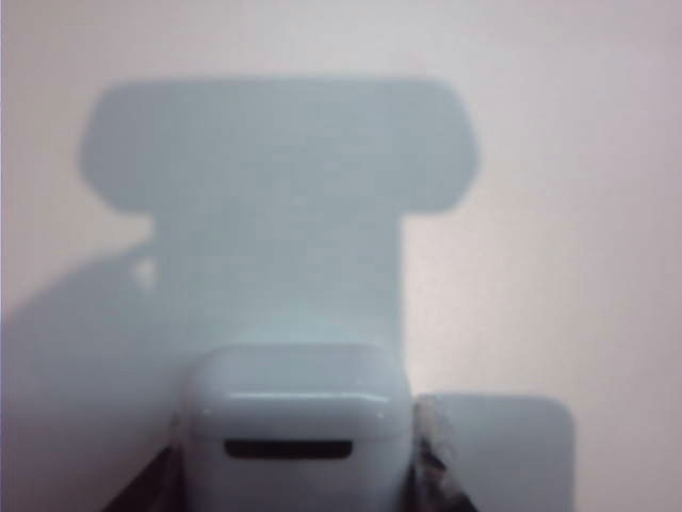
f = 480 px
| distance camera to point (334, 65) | 10.1 cm |
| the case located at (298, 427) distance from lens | 8.2 cm |
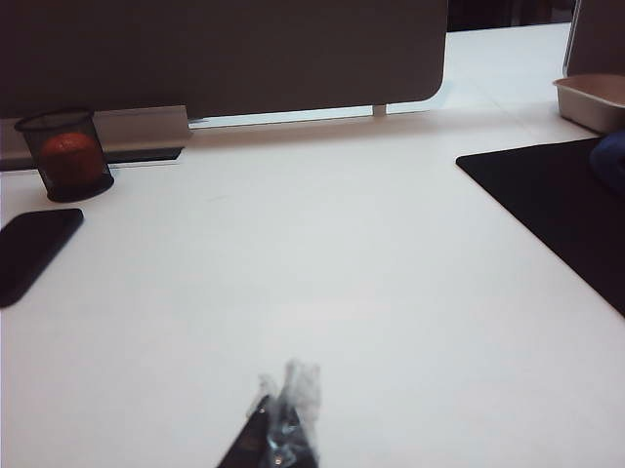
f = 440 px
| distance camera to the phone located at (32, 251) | 45.3 cm |
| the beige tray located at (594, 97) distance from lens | 59.8 cm |
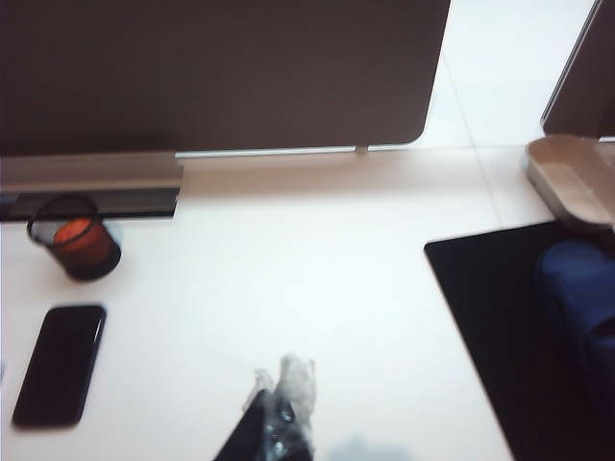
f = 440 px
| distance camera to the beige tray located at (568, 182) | 72.0 cm |
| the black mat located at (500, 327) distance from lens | 57.5 cm |
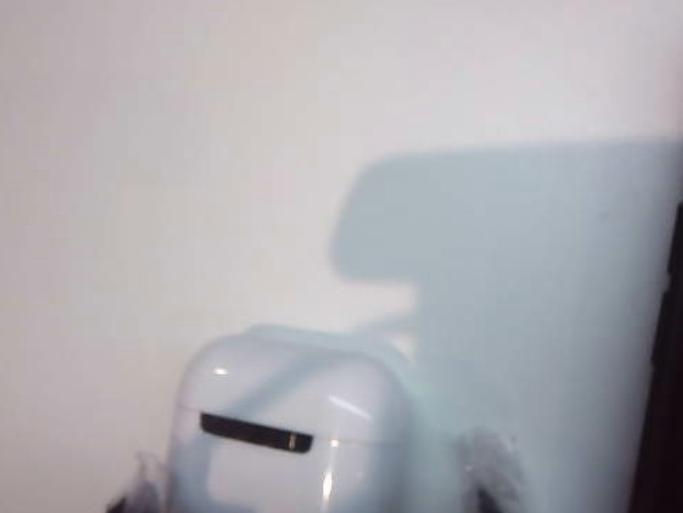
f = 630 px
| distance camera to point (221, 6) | 15.7 cm |
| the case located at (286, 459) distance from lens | 10.3 cm |
